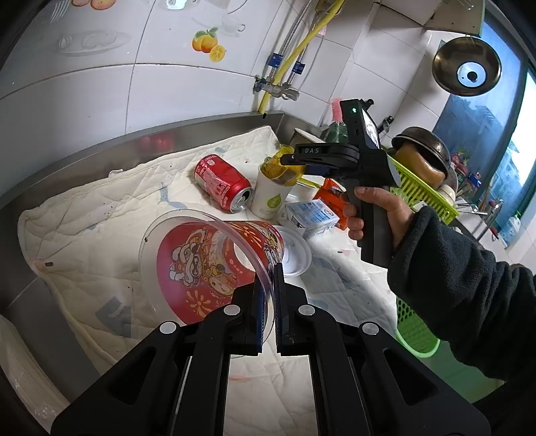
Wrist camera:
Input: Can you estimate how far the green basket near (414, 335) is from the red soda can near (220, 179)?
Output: 0.740 m
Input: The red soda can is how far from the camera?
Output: 0.333 m
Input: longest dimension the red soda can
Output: 0.120 m
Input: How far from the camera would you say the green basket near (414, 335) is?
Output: 0.477 m
